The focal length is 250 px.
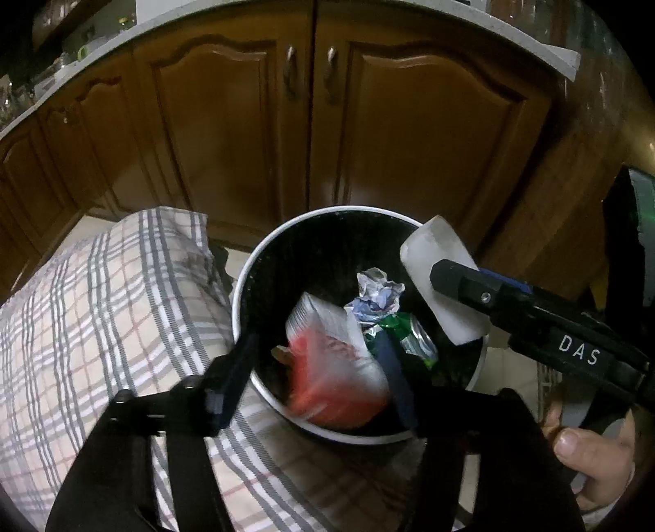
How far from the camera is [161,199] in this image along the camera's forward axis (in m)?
0.72

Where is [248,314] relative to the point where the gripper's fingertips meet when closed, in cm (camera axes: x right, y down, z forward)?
(-4.9, -0.2, 5.0)

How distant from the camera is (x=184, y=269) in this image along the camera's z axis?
0.23 meters

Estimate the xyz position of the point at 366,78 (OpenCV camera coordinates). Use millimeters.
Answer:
(88, -334, 344)

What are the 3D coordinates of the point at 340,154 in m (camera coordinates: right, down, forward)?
(0.051, -0.238, 0.482)

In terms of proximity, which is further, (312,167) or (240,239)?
(240,239)

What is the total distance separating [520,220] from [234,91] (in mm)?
723

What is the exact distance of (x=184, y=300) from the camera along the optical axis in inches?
7.60

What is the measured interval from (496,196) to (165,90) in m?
0.80

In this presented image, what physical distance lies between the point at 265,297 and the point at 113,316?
6.01 inches

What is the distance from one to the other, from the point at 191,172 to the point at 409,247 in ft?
2.20

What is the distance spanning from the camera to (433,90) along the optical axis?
32.3 cm

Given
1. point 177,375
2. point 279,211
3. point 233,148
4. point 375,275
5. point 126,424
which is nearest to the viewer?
point 126,424

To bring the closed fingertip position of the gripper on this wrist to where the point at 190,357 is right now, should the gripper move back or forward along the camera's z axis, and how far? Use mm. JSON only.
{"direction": "forward", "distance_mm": 30}

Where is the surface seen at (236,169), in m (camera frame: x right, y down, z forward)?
(-0.197, -0.249, 0.574)

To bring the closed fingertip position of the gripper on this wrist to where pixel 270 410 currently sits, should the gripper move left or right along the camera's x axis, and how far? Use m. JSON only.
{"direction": "left", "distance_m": 0.030}

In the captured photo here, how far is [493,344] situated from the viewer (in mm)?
689

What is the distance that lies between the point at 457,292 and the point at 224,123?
56.4cm

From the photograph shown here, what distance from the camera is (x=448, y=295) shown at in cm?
12.5

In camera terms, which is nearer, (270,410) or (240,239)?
(270,410)

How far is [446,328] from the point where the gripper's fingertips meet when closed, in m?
0.09

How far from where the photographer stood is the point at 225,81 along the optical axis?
38.7 cm

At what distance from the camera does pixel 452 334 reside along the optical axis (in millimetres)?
145

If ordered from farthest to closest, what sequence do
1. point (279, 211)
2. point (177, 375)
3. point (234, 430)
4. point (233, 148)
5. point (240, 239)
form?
point (240, 239), point (279, 211), point (233, 148), point (177, 375), point (234, 430)

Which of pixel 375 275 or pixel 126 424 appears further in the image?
pixel 375 275

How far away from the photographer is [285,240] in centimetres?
22.2

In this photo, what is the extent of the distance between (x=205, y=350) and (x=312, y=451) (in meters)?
0.10
